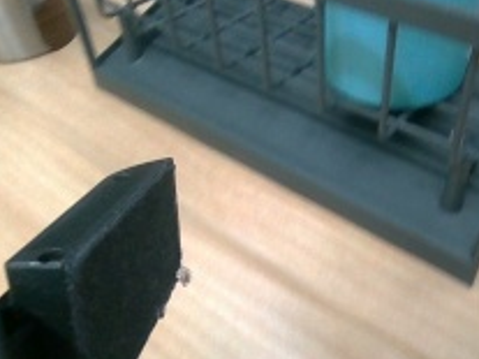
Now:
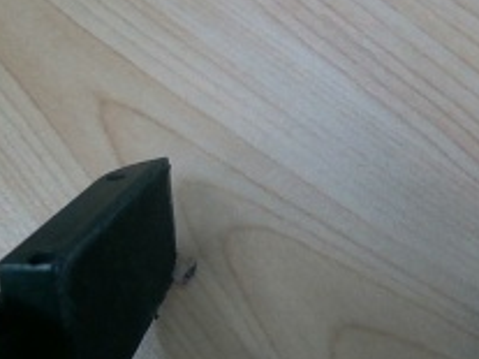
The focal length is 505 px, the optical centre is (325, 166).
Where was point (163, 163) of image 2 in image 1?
on the gripper
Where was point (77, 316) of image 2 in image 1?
on the gripper
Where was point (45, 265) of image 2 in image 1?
on the gripper
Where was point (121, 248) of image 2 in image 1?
on the gripper
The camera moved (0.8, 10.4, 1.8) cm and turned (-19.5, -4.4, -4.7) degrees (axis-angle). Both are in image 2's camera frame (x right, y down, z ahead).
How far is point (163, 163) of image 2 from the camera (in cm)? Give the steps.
Match in image 1: it moves with the camera, so can't triangulate
Estimated depth ~ 8.8 cm
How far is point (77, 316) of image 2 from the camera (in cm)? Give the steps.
Match in image 1: it moves with the camera, so can't triangulate
Estimated depth ~ 6.1 cm
